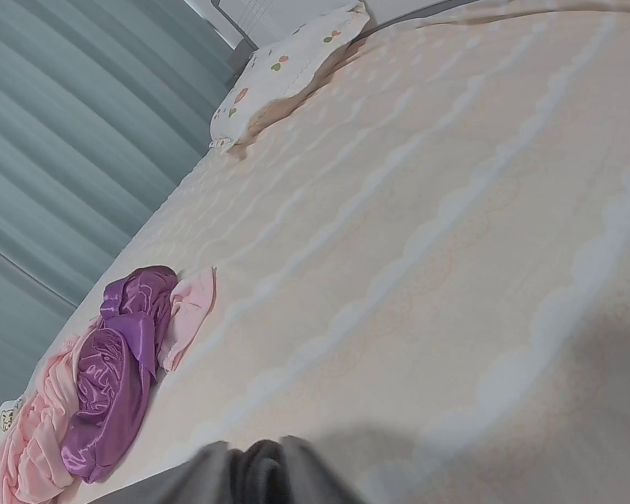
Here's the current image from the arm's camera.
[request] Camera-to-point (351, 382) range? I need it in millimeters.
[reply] 120 millimeters
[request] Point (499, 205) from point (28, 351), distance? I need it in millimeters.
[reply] 2355 millimeters
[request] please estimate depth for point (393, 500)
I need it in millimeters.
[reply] 77 millimeters
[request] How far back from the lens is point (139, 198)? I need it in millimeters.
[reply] 1318 millimeters
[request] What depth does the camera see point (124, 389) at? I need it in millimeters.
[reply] 178 millimeters
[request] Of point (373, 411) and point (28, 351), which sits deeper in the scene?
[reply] point (28, 351)
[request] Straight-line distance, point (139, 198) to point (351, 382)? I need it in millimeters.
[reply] 1557 millimeters
